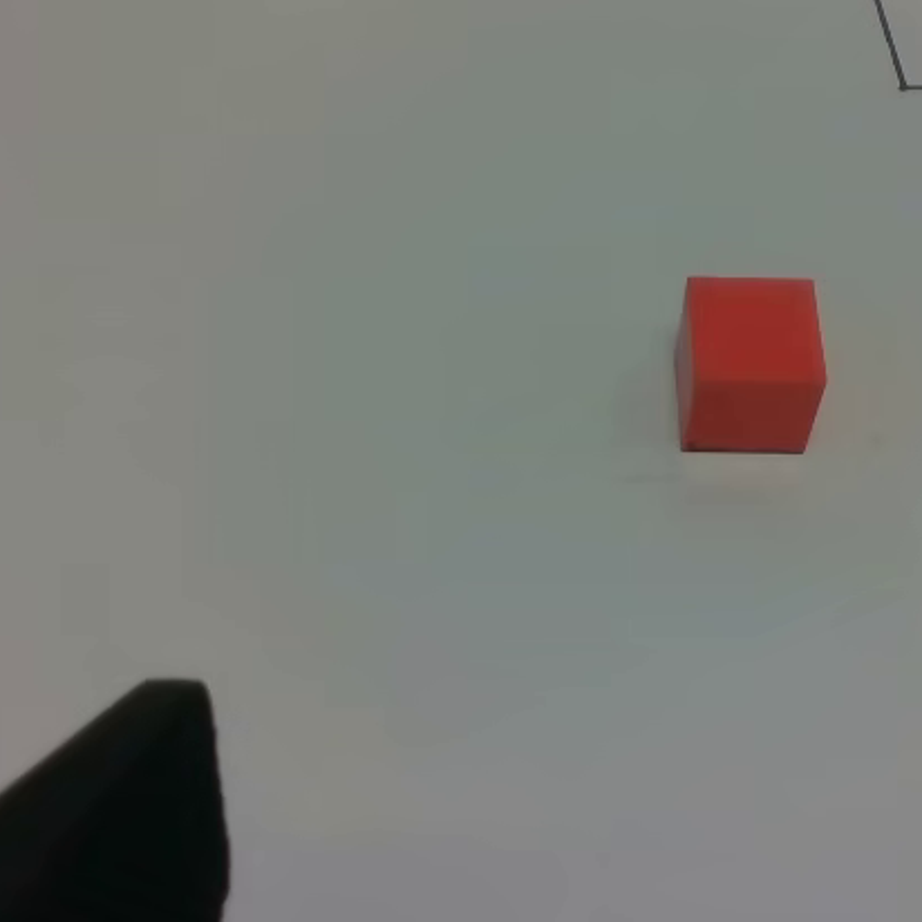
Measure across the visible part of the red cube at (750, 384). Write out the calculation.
Real span ~ 5.1 cm
Opposite edges: (750, 278), (750, 453)
Span in the image = 453 - 278 = 175 px
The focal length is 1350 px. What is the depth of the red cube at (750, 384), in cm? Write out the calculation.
Distance = focal length * real span / span in the image = 1350 * 5.1 / 175 = 39.3 cm
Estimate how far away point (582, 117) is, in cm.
49.9
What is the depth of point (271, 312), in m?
0.43
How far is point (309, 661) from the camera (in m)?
0.35
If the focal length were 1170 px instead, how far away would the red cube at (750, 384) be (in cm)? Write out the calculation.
Distance = focal length * real span / span in the image = 1170 * 5.1 / 175 = 34.1 cm
